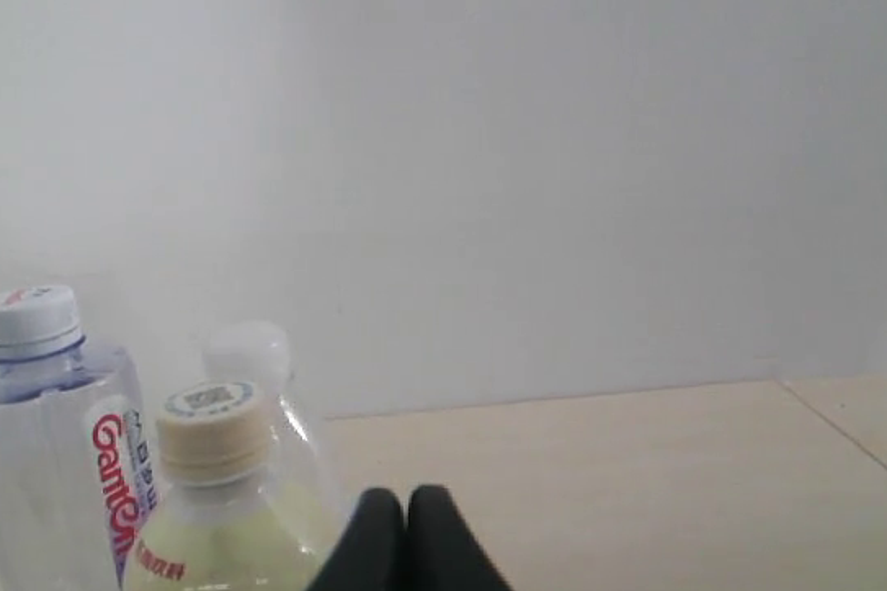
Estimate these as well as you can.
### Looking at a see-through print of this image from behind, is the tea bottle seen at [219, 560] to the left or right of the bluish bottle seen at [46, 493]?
left

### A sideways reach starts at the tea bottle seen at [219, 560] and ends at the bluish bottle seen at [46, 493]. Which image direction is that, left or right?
left

